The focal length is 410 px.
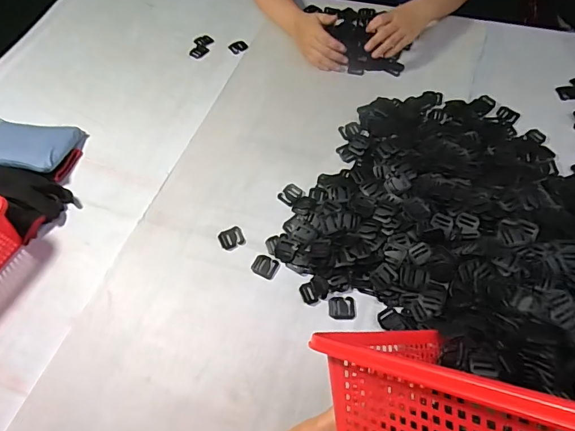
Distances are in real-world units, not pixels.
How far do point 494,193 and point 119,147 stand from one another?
0.621 metres

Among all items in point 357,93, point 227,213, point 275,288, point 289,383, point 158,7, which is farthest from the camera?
point 158,7

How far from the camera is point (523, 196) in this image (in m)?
0.588

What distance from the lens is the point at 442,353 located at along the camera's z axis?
42.3 centimetres

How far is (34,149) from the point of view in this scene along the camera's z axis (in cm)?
68.6

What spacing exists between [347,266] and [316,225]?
0.082 meters

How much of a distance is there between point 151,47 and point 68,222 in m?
0.421

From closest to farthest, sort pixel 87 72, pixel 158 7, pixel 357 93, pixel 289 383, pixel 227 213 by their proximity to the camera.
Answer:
pixel 289 383 < pixel 227 213 < pixel 357 93 < pixel 87 72 < pixel 158 7

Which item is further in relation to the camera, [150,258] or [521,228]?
[150,258]

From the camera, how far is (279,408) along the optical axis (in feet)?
1.646

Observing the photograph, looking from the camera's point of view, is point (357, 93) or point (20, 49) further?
point (20, 49)

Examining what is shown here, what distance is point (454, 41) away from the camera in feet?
2.697

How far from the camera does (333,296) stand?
0.570m

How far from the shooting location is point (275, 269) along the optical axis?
596mm

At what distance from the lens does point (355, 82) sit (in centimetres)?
77.0

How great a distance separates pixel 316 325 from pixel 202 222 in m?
0.243

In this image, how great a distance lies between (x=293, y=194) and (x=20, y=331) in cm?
43.3

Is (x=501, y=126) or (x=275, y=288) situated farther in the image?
(x=501, y=126)

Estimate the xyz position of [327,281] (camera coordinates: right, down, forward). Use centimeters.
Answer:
(5.5, 9.3, 57.4)

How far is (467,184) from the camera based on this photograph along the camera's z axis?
23.89 inches

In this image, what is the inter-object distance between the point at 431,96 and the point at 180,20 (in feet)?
1.810

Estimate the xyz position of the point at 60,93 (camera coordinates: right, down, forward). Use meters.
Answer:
(-0.443, -0.238, 0.807)

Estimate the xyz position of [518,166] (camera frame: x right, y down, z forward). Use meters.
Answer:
(0.358, -0.075, 0.636)
